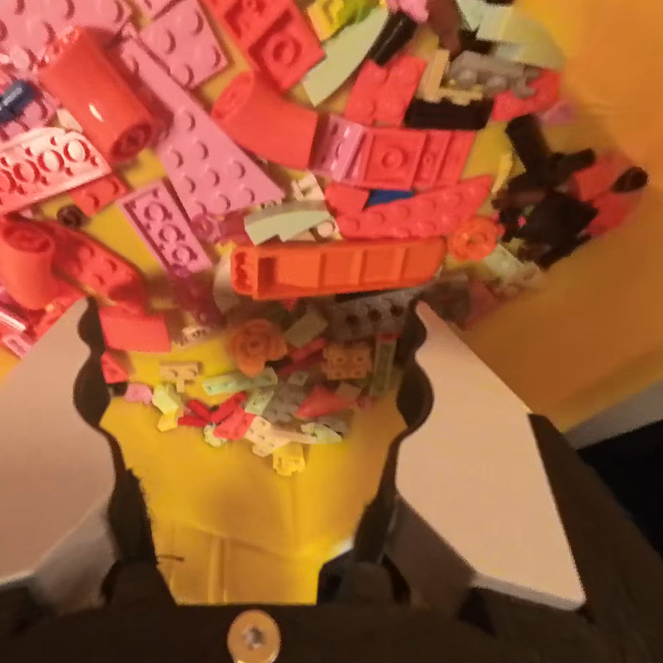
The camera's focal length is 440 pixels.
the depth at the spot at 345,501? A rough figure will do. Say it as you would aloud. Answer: Nineteen centimetres.
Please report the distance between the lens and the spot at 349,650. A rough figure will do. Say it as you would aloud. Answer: Five centimetres.
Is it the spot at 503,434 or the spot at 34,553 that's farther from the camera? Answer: The spot at 503,434.
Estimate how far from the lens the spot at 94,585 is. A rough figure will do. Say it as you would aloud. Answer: Six centimetres.
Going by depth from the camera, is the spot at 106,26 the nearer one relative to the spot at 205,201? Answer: Yes.
